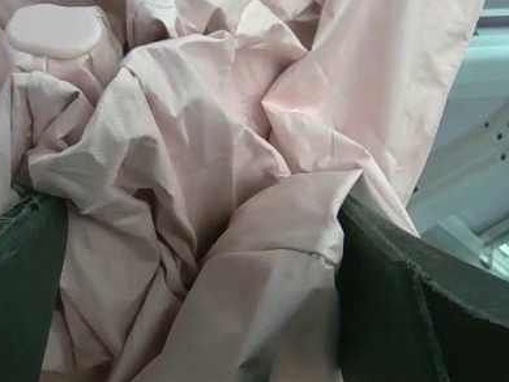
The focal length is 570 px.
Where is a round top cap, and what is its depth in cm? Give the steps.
Pixel: (55, 30)
Edge pixels: (7, 28), (103, 34)
Span in the image = √((103 − 7)² + (34 − 28)²) = 96 px
Real span ≈ 2.4 cm
Distance = focal length × real span ÷ span in the image = 570 × 2.4 ÷ 96 = 14.2 cm
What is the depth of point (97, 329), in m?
0.14
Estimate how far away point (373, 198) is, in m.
0.14
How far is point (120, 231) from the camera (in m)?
0.14
